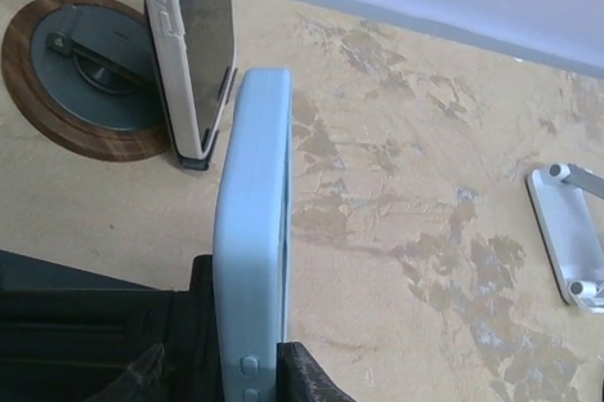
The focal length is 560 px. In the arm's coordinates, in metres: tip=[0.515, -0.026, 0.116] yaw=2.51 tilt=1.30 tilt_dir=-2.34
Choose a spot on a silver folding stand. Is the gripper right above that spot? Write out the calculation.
Silver folding stand: at (594, 282)
Where the gripper would land: (206, 369)
Error right in the image: about 0.326 m
Error up in the image: about 0.116 m
Image right, in the arm's axes = (cos(yaw), sin(yaw)) = (cos(2.51), sin(2.51)) = (-0.807, 0.590)
Image up, in the arm's axes = (-sin(yaw), cos(yaw)) = (-0.590, -0.807)
Move = error right * image right + error up * image up = 0.326 * (-0.807, 0.590) + 0.116 * (-0.590, -0.807) = (-0.332, 0.099) m
Goal = tip + move = (0.515, -0.026) + (-0.332, 0.099) = (0.183, 0.073) m
Length of the move = sqrt((-0.332)^2 + 0.099^2) = 0.346 m
Lined up (within 0.02 m)? 0.346 >= 0.02, so no
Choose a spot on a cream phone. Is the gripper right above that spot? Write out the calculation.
Cream phone: at (207, 47)
Where the gripper would land: (206, 369)
Error right in the image: about 0.002 m
Error up in the image: about 0.145 m
Image right, in the arm's axes = (cos(yaw), sin(yaw)) = (cos(2.51), sin(2.51)) = (-0.807, 0.590)
Image up, in the arm's axes = (-sin(yaw), cos(yaw)) = (-0.590, -0.807)
Move = error right * image right + error up * image up = 0.002 * (-0.807, 0.590) + 0.145 * (-0.590, -0.807) = (-0.087, -0.116) m
Goal = tip + move = (0.515, -0.026) + (-0.087, -0.116) = (0.428, -0.142) m
Length of the move = sqrt((-0.087)^2 + (-0.116)^2) = 0.145 m
Lined up (within 0.02 m)? 0.145 >= 0.02, so no
